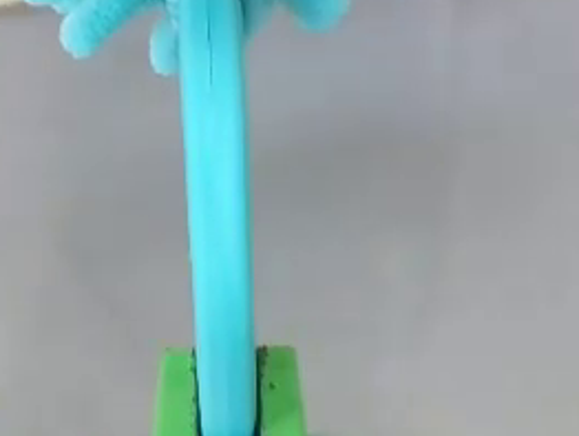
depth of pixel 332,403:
575 mm
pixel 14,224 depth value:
567 mm
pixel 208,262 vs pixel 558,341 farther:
Pixel 558,341
